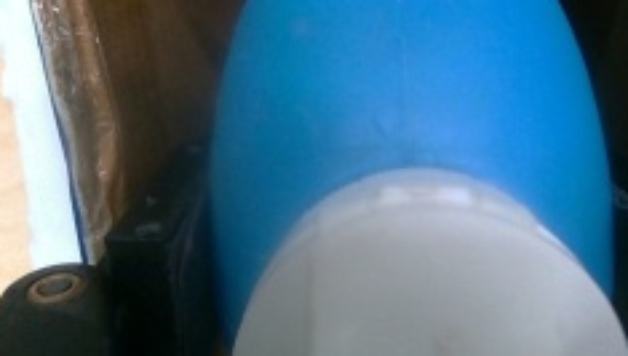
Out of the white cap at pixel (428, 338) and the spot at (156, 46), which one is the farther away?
spot at (156, 46)
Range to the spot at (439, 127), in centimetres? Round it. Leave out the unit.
7
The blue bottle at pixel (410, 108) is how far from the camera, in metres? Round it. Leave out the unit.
0.07
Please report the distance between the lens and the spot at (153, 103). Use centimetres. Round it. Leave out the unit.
9
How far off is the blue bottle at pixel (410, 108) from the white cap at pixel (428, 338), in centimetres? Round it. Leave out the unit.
3
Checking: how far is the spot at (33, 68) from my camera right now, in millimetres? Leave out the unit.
265
